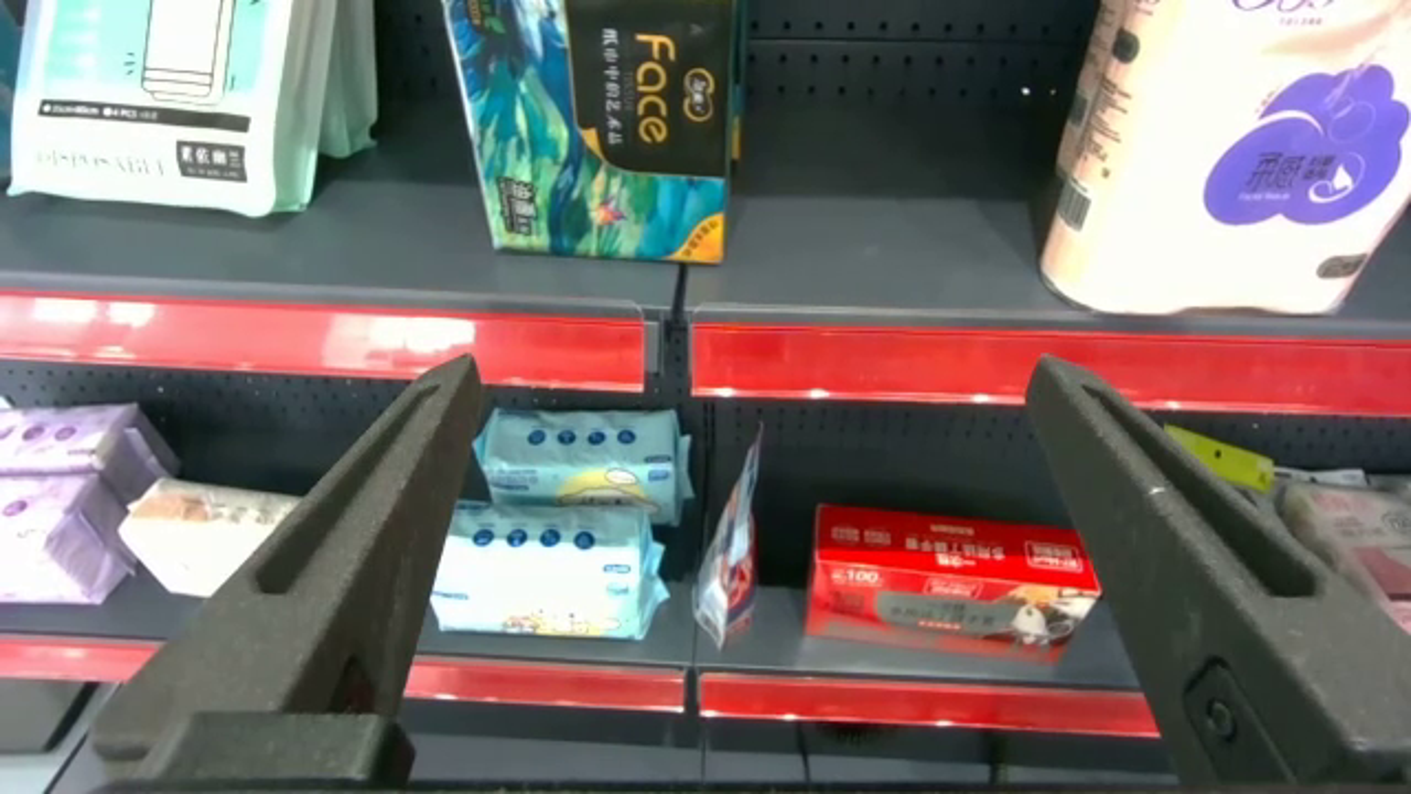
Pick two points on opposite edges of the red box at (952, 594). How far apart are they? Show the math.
Physical size ≈ 11.8 cm
Endpoints: (949, 643), (959, 519)
Size in the image = √((959 - 949)² + (643 - 519)²) = 124 px
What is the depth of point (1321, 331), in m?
0.381
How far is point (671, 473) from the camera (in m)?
0.727
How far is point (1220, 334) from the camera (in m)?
0.383
